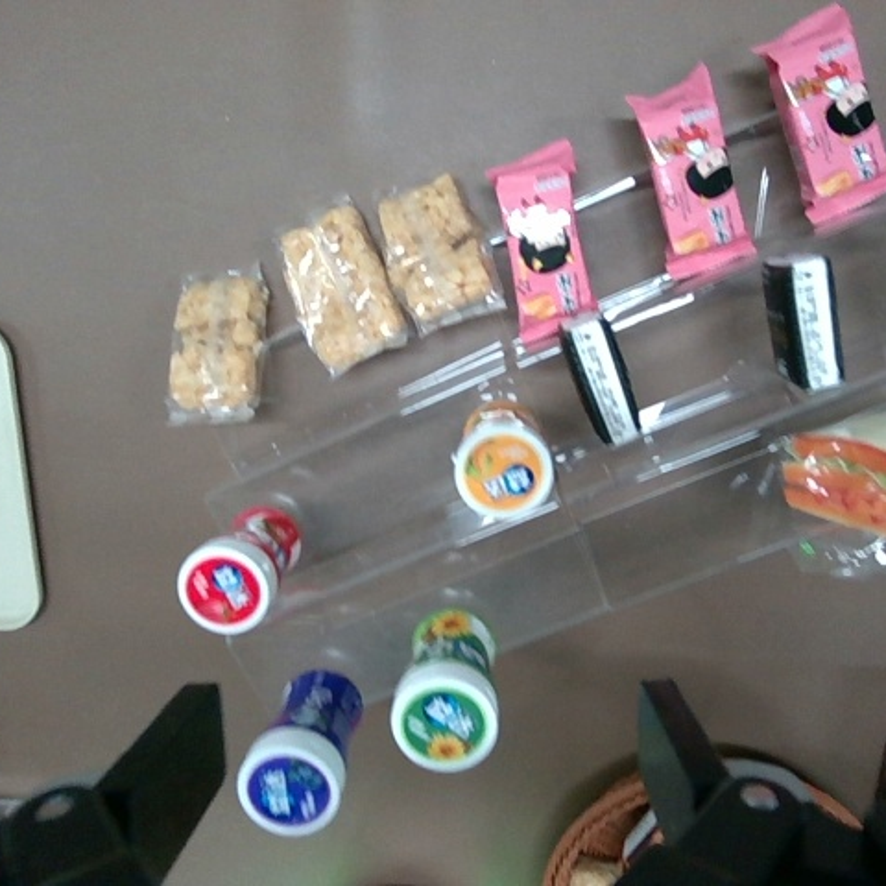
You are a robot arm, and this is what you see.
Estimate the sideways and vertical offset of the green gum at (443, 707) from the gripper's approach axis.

Left: 0.011 m, down: 0.106 m.

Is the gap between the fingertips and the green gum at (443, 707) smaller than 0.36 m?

Yes.

